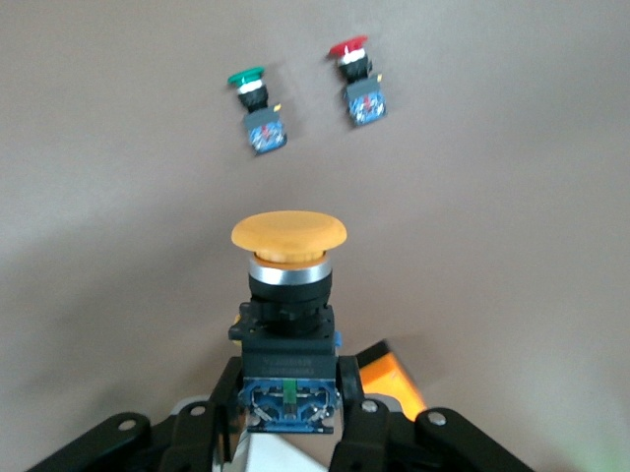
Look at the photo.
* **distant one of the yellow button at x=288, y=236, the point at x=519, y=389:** the point at x=519, y=389
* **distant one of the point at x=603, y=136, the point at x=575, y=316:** the point at x=575, y=316
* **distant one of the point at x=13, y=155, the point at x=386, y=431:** the point at x=13, y=155
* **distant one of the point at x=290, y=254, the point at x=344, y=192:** the point at x=344, y=192
